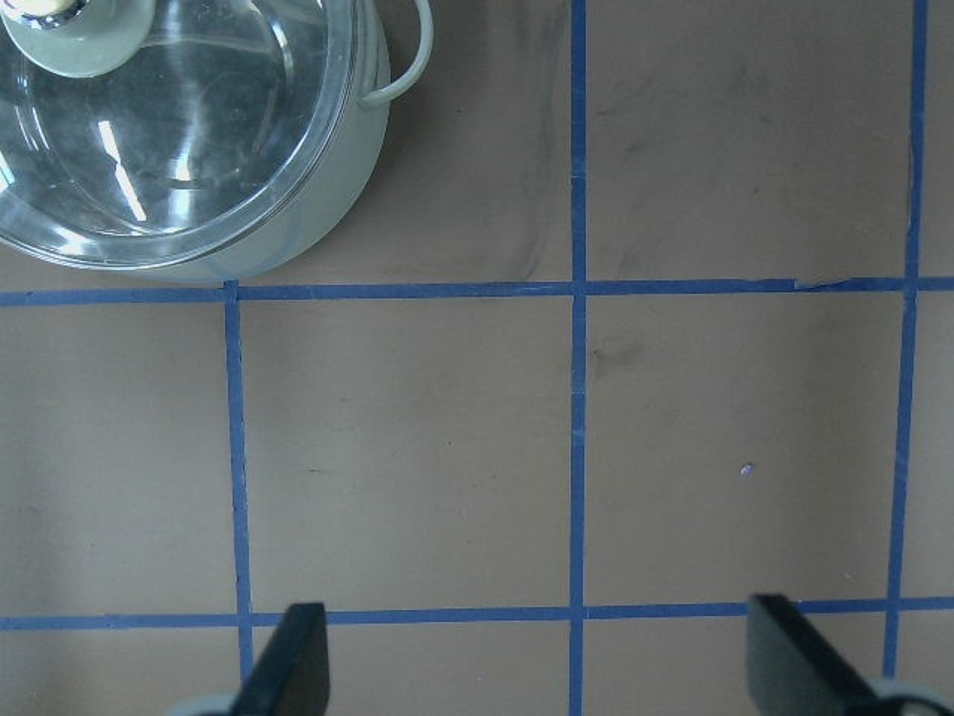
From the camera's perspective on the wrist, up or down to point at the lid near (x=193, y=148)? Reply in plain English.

Up, toward the lid near (x=193, y=148).

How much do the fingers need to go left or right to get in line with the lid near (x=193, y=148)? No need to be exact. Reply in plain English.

I'd say 18 cm to the left.

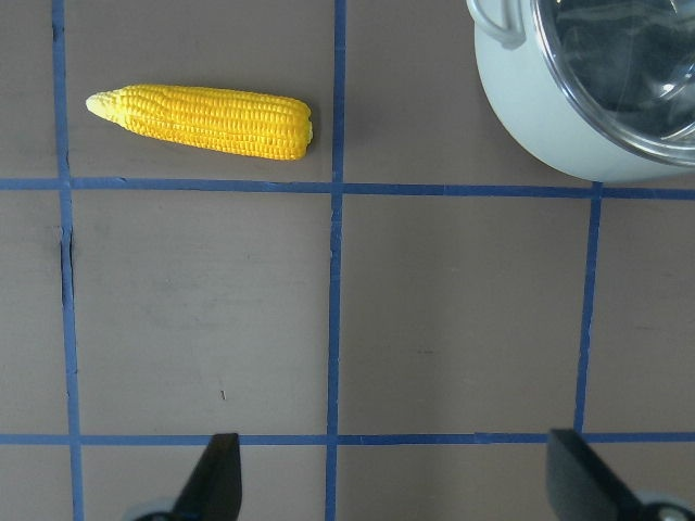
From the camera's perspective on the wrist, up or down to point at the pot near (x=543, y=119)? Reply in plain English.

Up, toward the pot.

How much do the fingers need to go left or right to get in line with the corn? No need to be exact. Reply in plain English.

I'd say 13 cm to the left.

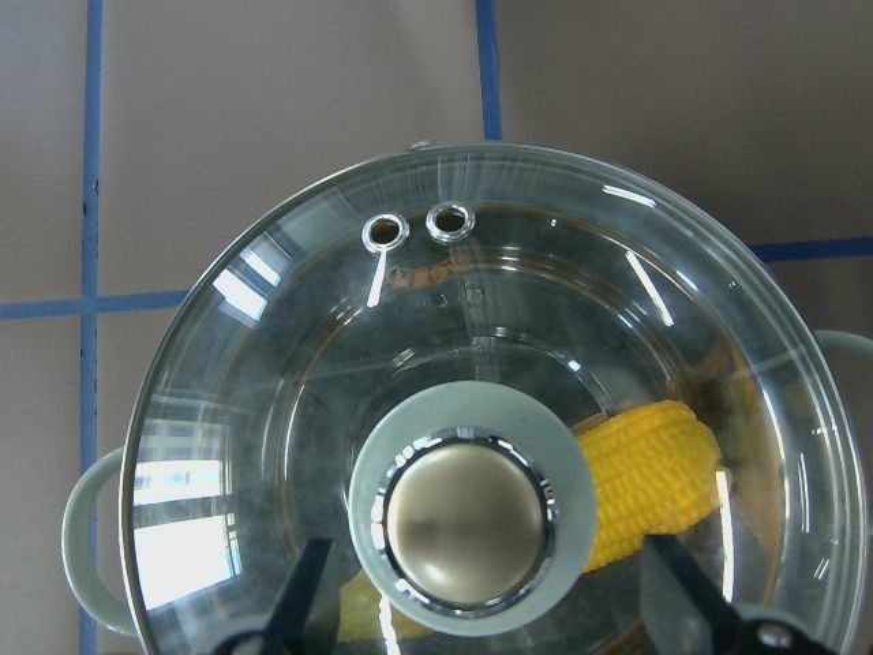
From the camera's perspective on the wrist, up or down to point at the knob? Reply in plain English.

Up, toward the knob.

